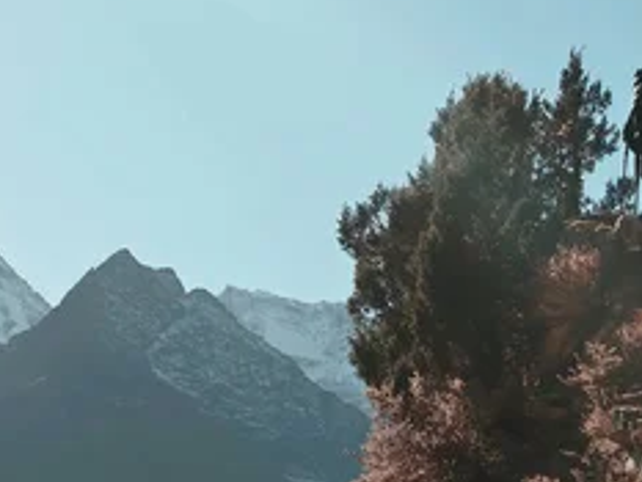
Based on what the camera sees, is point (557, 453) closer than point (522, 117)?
Yes

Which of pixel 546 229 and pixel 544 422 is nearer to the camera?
pixel 544 422

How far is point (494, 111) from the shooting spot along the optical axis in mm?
14617

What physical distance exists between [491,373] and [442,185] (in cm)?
223

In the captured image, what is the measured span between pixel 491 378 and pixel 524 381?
0.90ft

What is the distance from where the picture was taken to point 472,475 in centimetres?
1008

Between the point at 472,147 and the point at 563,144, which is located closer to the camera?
the point at 472,147

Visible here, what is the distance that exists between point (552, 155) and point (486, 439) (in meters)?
8.06

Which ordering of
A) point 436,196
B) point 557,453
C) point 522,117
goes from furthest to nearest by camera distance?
point 522,117
point 436,196
point 557,453

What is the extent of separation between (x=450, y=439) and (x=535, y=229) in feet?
11.9

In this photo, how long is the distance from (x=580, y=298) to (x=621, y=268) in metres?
0.60

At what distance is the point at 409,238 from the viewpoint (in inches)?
565

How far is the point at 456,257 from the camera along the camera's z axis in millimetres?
11699

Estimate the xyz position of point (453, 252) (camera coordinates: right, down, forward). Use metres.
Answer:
(1.14, 0.09, 11.70)

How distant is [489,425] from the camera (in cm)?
1044

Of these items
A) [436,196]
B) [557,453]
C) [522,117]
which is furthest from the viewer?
[522,117]

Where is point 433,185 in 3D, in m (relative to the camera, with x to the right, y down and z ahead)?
(1.11, -0.54, 13.29)

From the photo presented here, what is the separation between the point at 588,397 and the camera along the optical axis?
10.1 metres

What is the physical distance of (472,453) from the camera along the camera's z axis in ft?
33.3

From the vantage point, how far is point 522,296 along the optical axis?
1200cm

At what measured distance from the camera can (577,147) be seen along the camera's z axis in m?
19.7

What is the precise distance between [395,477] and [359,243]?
8579 mm

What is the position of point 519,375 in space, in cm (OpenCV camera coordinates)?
(164, 112, 1120)
